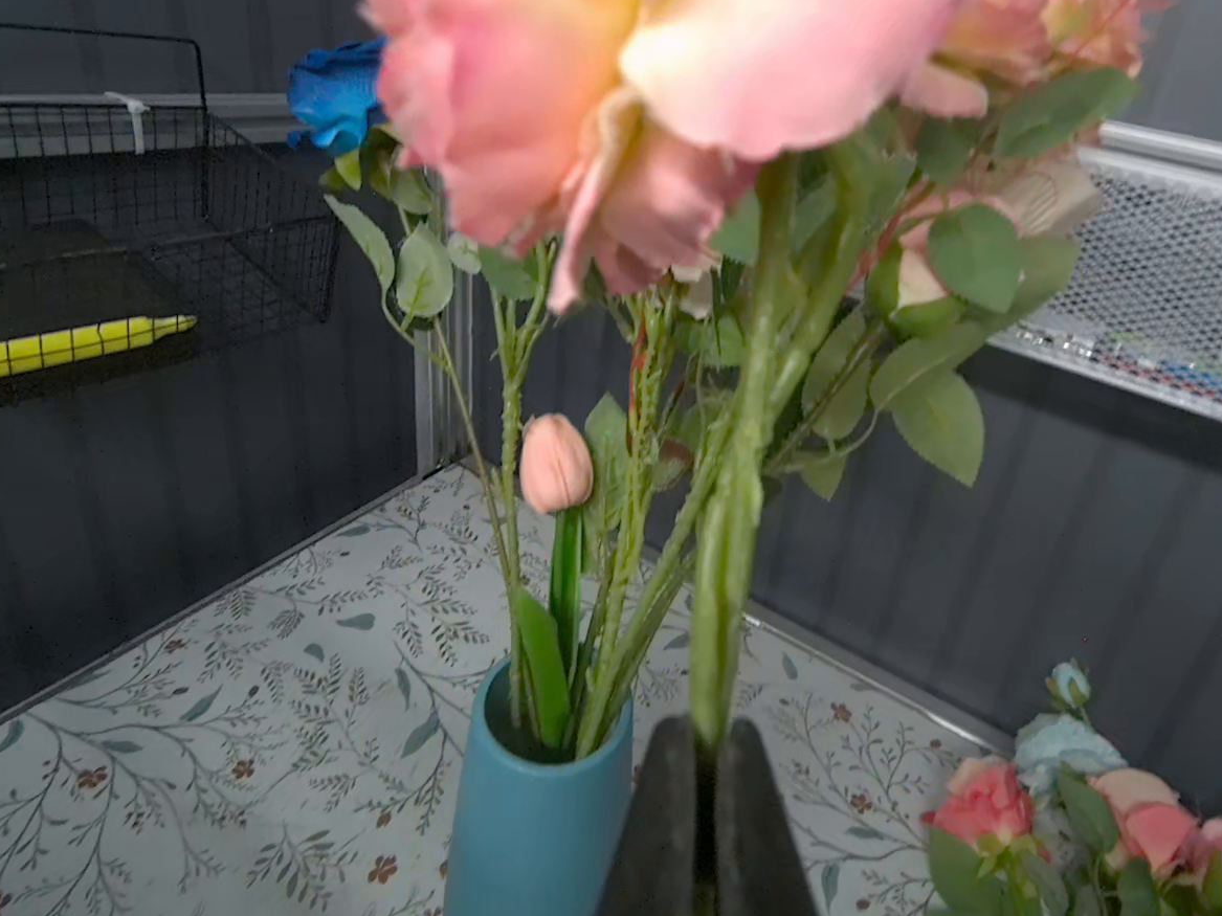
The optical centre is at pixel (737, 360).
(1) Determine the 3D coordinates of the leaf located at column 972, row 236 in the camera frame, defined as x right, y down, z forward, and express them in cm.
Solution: [9.2, -4.0, 24.5]
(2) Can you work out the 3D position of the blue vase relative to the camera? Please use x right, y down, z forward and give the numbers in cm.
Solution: [-7.0, 17.9, 29.4]
